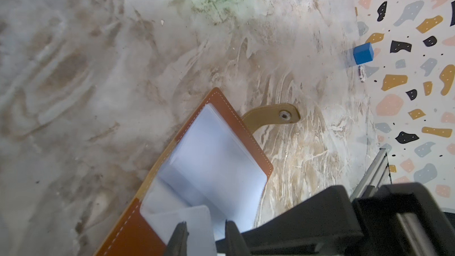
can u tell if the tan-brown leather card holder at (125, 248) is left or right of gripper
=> Left
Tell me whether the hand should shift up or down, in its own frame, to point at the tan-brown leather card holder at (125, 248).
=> Down
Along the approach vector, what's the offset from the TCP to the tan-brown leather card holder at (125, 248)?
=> 5 millimeters
